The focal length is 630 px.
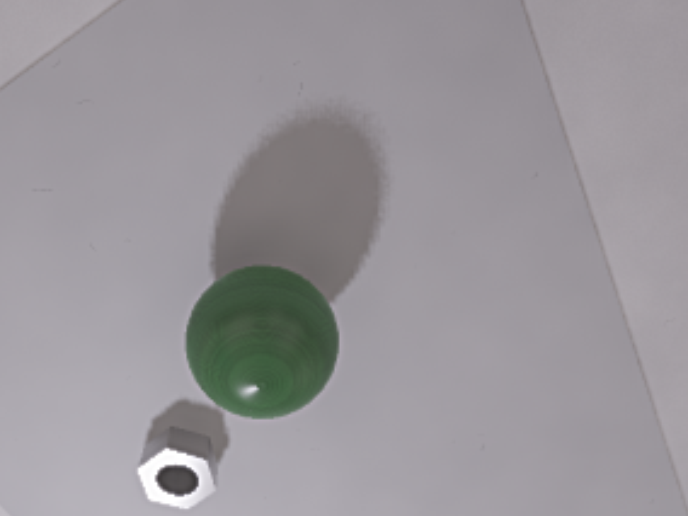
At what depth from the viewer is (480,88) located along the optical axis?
0.771 ft

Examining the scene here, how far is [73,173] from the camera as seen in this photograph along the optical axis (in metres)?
0.23

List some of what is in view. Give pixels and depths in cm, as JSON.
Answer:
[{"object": "nut", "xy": [178, 480], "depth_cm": 28.1}, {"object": "ball", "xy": [262, 342], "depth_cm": 20.4}]

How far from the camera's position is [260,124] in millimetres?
230

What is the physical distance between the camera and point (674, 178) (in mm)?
257

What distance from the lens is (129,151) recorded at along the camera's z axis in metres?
0.23

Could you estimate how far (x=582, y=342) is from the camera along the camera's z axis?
280 millimetres

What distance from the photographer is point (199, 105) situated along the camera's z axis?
0.736 ft
